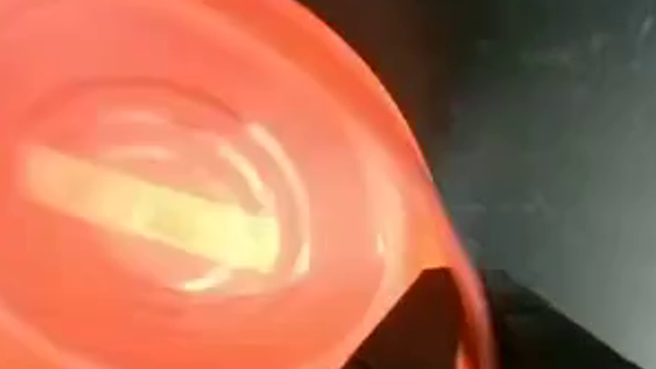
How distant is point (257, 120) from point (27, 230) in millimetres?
51

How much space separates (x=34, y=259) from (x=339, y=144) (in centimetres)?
6.4

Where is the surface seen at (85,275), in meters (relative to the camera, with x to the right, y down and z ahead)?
(-0.046, 0.018, 0.145)

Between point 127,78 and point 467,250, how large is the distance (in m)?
0.072

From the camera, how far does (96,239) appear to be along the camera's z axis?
5.62 inches

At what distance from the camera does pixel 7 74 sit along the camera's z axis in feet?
0.433

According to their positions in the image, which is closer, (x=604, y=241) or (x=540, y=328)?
(x=540, y=328)

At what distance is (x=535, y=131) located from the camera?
0.134 m

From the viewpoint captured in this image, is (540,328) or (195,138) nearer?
(540,328)

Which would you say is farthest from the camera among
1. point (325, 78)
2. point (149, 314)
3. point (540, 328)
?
point (149, 314)

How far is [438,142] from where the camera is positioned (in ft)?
0.445

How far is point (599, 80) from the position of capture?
128 millimetres

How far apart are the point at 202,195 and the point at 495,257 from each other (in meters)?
0.060

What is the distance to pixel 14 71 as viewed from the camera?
0.132 meters

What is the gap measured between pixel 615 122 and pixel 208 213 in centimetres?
7.8

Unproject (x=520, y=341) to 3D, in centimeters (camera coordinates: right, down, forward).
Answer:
(2.2, 1.8, 8.0)

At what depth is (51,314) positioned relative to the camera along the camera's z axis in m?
0.148

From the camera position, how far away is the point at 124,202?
0.139 meters

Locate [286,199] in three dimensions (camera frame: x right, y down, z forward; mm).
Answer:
(-7, 3, 135)

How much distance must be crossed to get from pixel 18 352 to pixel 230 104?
6.7 cm

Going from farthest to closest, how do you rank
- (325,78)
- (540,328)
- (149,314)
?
1. (149,314)
2. (325,78)
3. (540,328)

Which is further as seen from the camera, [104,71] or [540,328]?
[104,71]

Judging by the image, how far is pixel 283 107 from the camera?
0.127m
